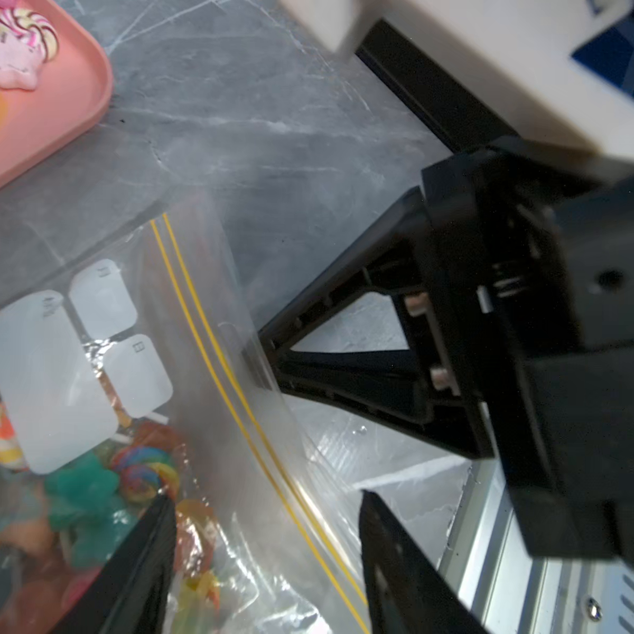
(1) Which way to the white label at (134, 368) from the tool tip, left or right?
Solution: Left.
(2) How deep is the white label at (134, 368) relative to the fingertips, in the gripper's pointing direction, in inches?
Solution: About 2.2in.
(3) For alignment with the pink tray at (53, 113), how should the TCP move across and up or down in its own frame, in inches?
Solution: 4.1in left, 3.6in up.
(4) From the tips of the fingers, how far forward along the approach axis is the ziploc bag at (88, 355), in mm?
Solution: About 54mm.
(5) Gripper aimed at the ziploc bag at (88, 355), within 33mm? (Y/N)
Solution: N.
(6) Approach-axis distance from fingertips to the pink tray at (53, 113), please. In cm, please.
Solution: About 13.1cm.
